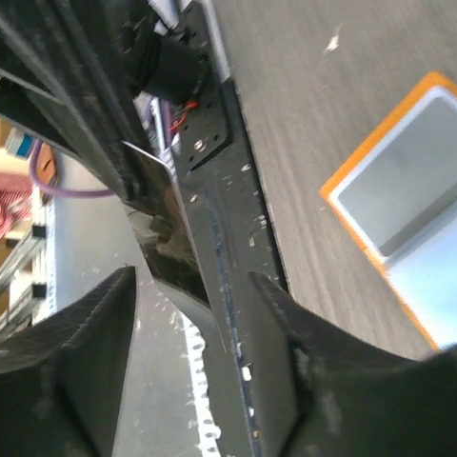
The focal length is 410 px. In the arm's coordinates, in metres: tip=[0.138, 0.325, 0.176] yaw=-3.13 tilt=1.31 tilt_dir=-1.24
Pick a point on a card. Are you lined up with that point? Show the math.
Card: pixel (157, 224)
Spot straight below the gripper: (188, 276)
Error right in the picture ≈ 0.006 m (measured parallel to the ground, though from here the point appears left of the landing spot)
Error up in the picture ≈ 0.015 m
Picture right, in the arm's axes = (cos(yaw), sin(yaw)) = (cos(-3.13), sin(-3.13)) = (-1.000, -0.012)
Picture up, in the arm's axes = (-sin(yaw), cos(yaw)) = (0.012, -1.000)
Move = error right × picture right + error up × picture up = 0.006 × (-1.000, -0.012) + 0.015 × (0.012, -1.000) = (-0.006, -0.015) m
New position = tip + move = (0.138, 0.325) + (-0.006, -0.015) = (0.132, 0.310) m
Length of the move = √((-0.006)² + (-0.015)²) = 0.016 m
Lined up (within 0.02 m)? 0.016 < 0.02, so yes
